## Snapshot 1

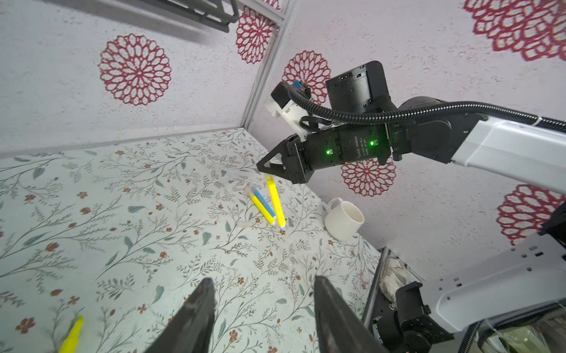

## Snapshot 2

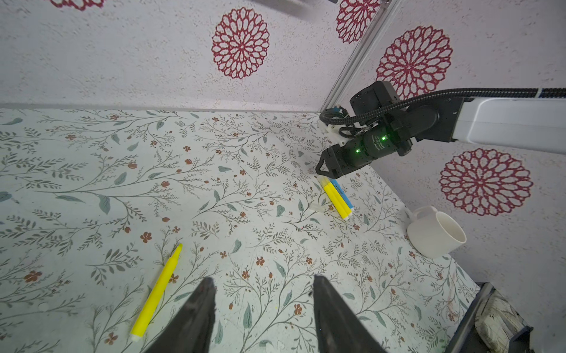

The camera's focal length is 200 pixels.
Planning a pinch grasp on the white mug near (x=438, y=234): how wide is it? About 0.127m.
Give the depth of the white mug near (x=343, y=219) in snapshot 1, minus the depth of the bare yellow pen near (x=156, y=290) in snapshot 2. 0.322m.
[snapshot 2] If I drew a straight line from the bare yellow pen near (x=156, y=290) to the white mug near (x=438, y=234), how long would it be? About 0.613m.
